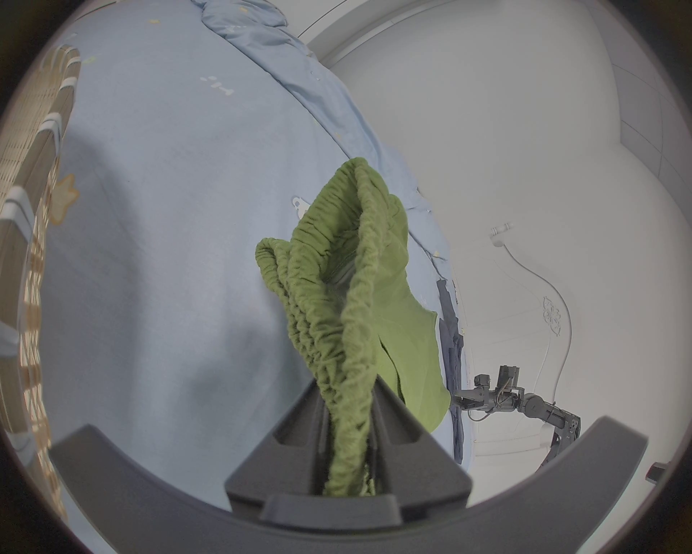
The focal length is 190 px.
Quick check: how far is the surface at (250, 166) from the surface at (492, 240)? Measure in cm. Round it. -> 149
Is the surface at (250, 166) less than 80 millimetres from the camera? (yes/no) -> No.
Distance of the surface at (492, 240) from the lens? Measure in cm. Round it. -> 111
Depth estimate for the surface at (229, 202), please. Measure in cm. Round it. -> 13
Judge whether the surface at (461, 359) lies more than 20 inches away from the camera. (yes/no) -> Yes.
